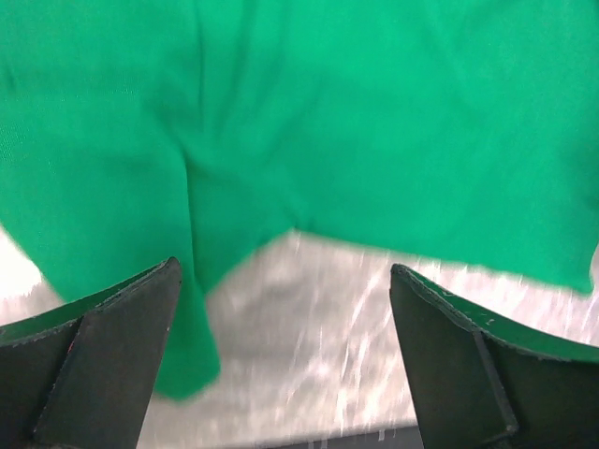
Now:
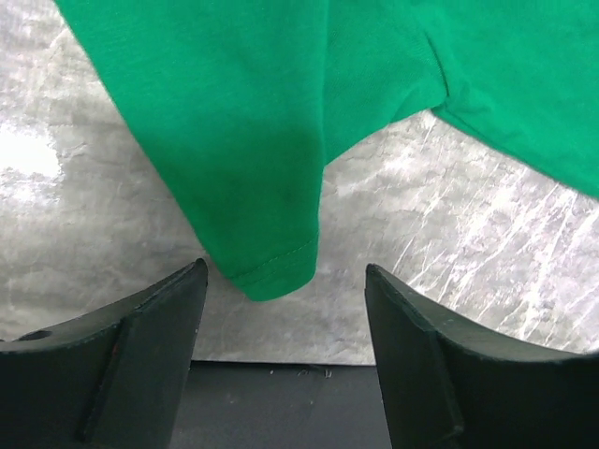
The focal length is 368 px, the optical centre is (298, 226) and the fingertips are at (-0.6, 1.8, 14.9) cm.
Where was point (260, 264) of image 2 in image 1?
[171, 372]
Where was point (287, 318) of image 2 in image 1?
[211, 414]
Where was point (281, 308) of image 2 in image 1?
[203, 407]
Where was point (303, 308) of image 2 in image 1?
[223, 404]
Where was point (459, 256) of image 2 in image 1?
[350, 333]
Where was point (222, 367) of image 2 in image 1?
out of view
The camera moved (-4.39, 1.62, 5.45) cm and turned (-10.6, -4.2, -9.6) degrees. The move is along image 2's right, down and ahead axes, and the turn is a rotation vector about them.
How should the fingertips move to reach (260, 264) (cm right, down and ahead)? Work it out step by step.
Match in image 1: (171, 372)
Lens distortion: small
With the camera's turn undone = (171, 372) rotated by (10.6, 4.2, 9.6) degrees = (190, 277)
Parallax in x = 190 - 260 = -70 px
Pixels from centre = 190 - 298 = -108 px
Depth = (focal length * move right - pixels from centre * move ahead) / parallax = (368 * (-4.39) - (-108) * 5.45) / (-70) = (-1615.52 - (-588.6)) / (-70) = -1026.92 / (-70) = 14.7 cm
Right of the camera = (x - centre x) * depth / focal length = (260 - 298) * 14.7 / 368 = -1.5 cm
Down from the camera = (y - centre y) * depth / focal length = (264 - 226) * 14.7 / 368 = 1.5 cm
From the fingertips = (right, down, depth) - fingertips = (-1.5, 1.5, 14.7) - (-0.6, 1.8, 14.9) = (-0.9, -0.3, -0.2) cm
Would closing now pinch that exact spot? yes
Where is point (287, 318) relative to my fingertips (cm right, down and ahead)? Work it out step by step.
Match in image 1: (211, 414)
Lens distortion: small
With the camera's turn undone = (211, 414) rotated by (10.6, 4.2, 9.6) degrees = (222, 320)
Parallax in x = 222 - 287 = -65 px
Pixels from centre = 222 - 298 = -76 px
Depth = (focal length * move right - pixels from centre * move ahead) / parallax = (368 * (-4.39) - (-76) * 5.45) / (-65) = (-1615.52 - (-414.2)) / (-65) = -1201.32 / (-65) = 18.5 cm
Right of the camera = (x - centre x) * depth / focal length = (287 - 298) * 18.5 / 368 = -0.6 cm
Down from the camera = (y - centre y) * depth / focal length = (318 - 226) * 18.5 / 368 = 4.6 cm
From the fingertips = (right, down, depth) - fingertips = (-0.6, 4.6, 18.5) - (-0.6, 1.8, 14.9) = (0.0, 2.8, 3.6) cm
Would closing now pinch that exact spot? no
